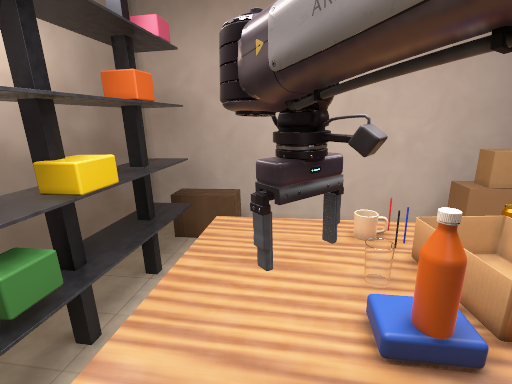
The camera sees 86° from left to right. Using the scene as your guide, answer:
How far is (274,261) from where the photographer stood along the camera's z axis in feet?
2.759

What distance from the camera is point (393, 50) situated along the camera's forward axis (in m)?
0.132

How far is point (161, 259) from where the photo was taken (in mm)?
2375

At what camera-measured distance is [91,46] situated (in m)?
2.397

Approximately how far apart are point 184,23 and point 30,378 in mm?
3115

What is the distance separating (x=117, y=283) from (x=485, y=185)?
3.053 m

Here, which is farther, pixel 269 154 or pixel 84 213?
pixel 269 154

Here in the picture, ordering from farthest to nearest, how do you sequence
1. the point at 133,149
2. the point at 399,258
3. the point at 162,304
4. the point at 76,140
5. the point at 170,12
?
the point at 170,12
the point at 76,140
the point at 133,149
the point at 399,258
the point at 162,304

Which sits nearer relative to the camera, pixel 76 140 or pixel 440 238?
pixel 440 238

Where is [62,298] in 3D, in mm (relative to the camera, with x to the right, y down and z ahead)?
(-811, 447, 1148)

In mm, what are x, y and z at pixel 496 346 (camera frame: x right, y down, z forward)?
(451, 289, 513)

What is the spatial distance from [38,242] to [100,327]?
87.7 centimetres

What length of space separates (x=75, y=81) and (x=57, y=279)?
1.827 m

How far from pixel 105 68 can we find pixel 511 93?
382.7 cm

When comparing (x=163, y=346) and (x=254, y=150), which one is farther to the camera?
(x=254, y=150)

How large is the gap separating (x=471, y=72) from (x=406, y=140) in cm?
80.4

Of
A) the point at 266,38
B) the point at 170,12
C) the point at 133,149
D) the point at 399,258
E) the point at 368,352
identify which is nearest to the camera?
the point at 266,38

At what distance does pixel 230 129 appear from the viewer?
3.100 meters

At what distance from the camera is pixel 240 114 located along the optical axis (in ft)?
0.866

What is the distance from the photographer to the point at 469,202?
2.281 m

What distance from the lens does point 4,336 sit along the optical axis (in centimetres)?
95.0

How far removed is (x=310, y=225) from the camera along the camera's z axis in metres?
1.113

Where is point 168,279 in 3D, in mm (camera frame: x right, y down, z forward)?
(-243, 243, 762)
